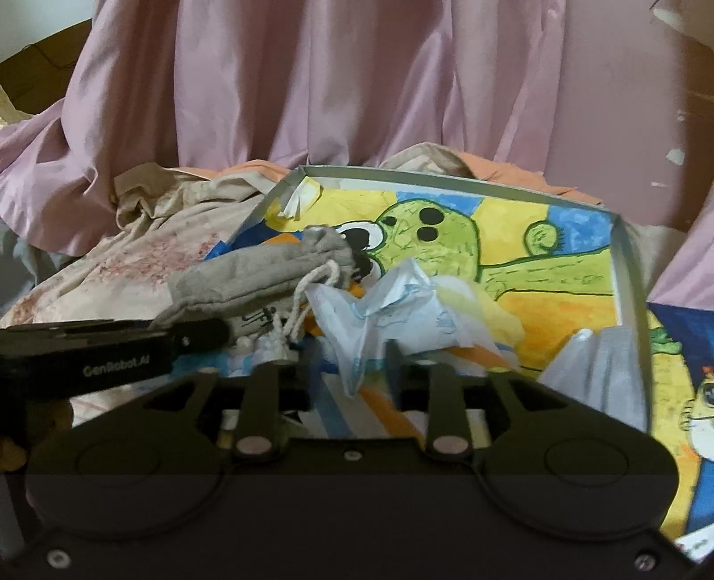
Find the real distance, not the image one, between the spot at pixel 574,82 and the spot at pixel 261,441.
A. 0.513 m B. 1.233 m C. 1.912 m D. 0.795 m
A
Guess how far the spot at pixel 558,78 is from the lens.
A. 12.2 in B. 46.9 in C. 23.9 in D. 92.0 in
A
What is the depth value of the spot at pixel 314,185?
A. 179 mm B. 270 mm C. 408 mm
C
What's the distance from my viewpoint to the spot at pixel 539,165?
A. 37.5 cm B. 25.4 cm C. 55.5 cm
A
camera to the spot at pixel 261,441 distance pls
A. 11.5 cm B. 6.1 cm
B
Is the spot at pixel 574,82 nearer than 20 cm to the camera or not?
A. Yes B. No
B
